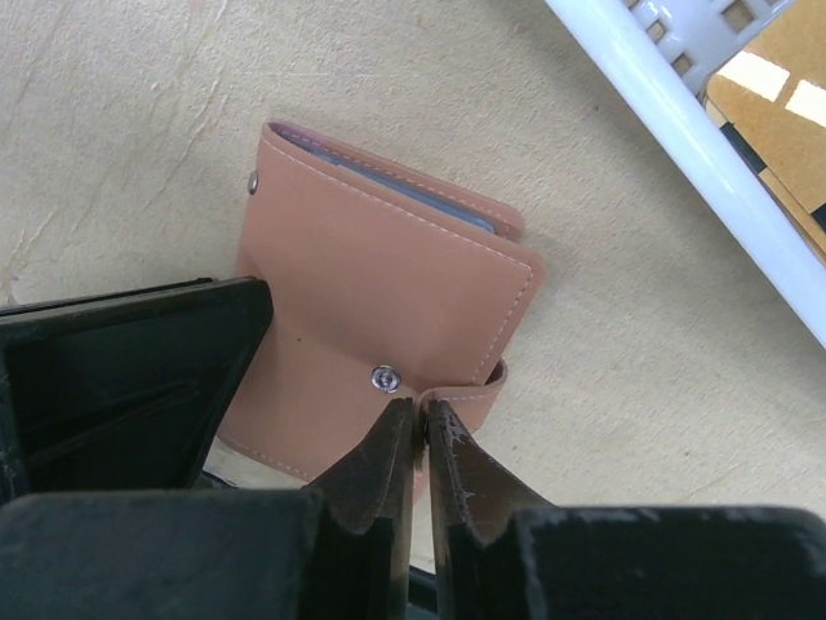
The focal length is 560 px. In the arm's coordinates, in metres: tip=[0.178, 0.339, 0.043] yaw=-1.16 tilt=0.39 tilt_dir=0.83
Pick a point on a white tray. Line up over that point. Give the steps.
White tray: at (607, 31)
Going straight down, the gripper lands at: (441, 353)
Offset right in the image: about 0.033 m
Offset up in the image: about 0.091 m
Image right, in the arm's axes = (cos(yaw), sin(yaw)) = (cos(-1.16), sin(-1.16)) = (0.399, -0.917)
Image up, in the arm's axes = (-sin(yaw), cos(yaw)) = (0.917, 0.399)
Move = offset right * image right + offset up * image up = 0.033 * (0.399, -0.917) + 0.091 * (0.917, 0.399) = (0.097, 0.006) m
Target = tip + move = (0.178, 0.339) + (0.097, 0.006) = (0.275, 0.345) m
Length of the move = sqrt(0.097^2 + 0.006^2) = 0.097 m
Already lined up (within 0.02 m)? 0.097 >= 0.02, so no
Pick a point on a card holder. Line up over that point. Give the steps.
Card holder: at (402, 284)
Going straight down, the gripper lands at: (441, 353)
Offset right in the image: about -0.008 m
Offset up in the image: about 0.032 m
Image right, in the arm's axes = (cos(yaw), sin(yaw)) = (cos(-1.16), sin(-1.16)) = (0.399, -0.917)
Image up, in the arm's axes = (-sin(yaw), cos(yaw)) = (0.917, 0.399)
Move = offset right * image right + offset up * image up = -0.008 * (0.399, -0.917) + 0.032 * (0.917, 0.399) = (0.026, 0.020) m
Target = tip + move = (0.178, 0.339) + (0.026, 0.020) = (0.204, 0.359) m
Length of the move = sqrt(0.026^2 + 0.020^2) = 0.033 m
Already lined up (within 0.02 m)? 0.033 >= 0.02, so no
